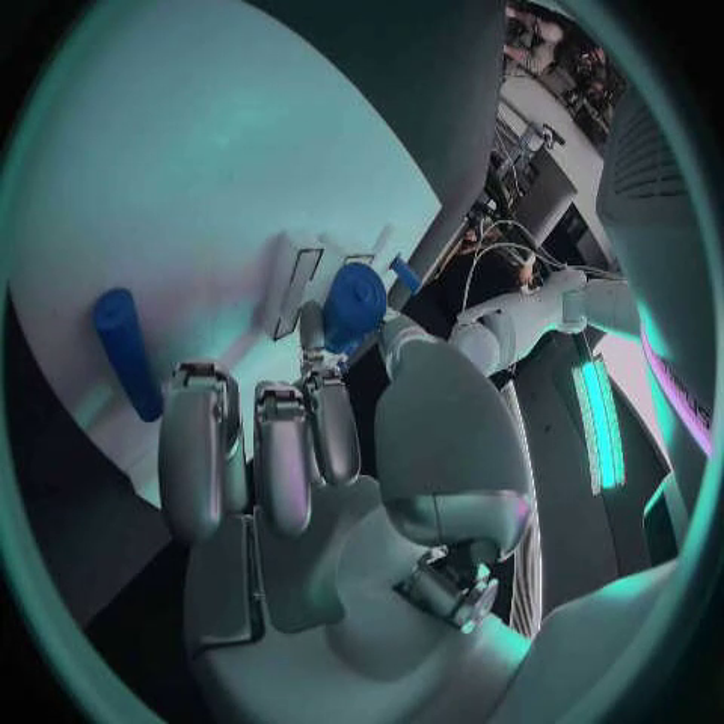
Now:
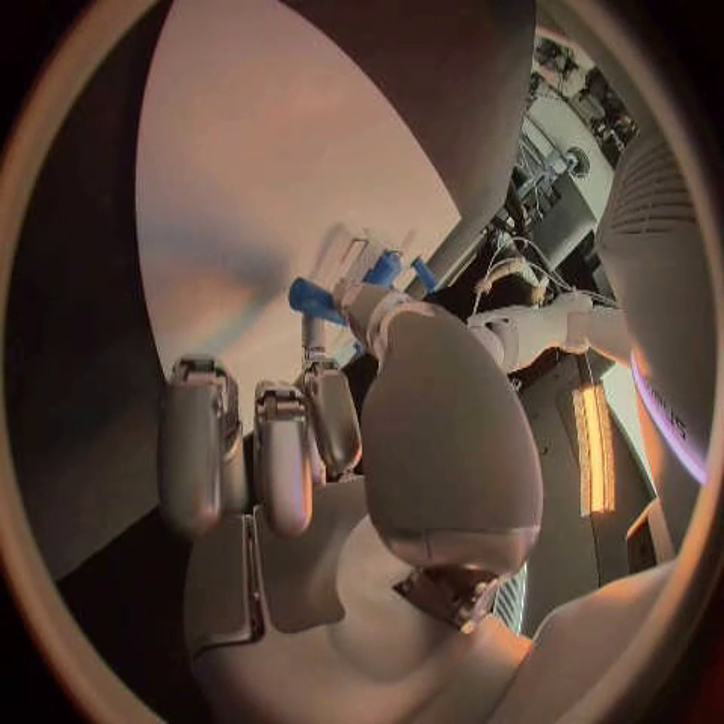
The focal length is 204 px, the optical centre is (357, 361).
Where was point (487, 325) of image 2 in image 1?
[479, 319]
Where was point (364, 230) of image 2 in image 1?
[317, 236]
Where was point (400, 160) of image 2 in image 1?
[356, 138]
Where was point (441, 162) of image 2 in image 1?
[411, 139]
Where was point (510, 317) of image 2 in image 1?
[502, 307]
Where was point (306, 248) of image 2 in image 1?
[242, 273]
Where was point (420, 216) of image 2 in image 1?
[393, 209]
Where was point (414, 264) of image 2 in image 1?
[392, 266]
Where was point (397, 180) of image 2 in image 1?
[356, 165]
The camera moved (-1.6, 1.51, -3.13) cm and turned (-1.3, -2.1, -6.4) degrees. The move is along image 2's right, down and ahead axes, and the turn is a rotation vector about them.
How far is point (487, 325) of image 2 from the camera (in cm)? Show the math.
Same point in image 1: (479, 319)
Lens distortion: too large to triangulate
Estimated depth ≈ 36.0 cm
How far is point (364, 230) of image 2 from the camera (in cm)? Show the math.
Same point in image 1: (317, 236)
Lens distortion: too large to triangulate
Estimated depth ≈ 14.5 cm
